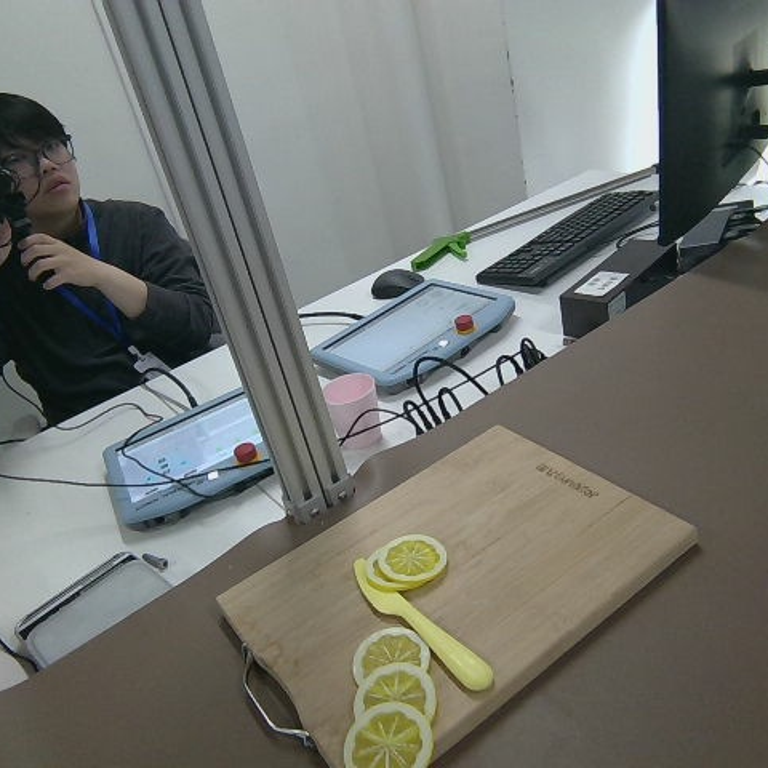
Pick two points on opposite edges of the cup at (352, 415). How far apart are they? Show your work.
Real size ≈ 9.7 cm
Opposite edges: (347, 375), (357, 447)
Size in pixels = √((357 − 347)² + (447 − 375)²) = 73 px
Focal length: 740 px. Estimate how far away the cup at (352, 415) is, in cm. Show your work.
Depth = focal length × real size ÷ size in pixels = 740 × 9.7 ÷ 73 = 98.3 cm
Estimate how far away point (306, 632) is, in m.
0.583
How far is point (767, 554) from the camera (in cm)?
57.6
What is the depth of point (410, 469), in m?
0.753
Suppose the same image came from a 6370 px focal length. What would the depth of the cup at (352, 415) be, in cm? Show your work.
Depth = focal length × real size ÷ size in pixels = 6370 × 9.7 ÷ 73 = 846.4 cm
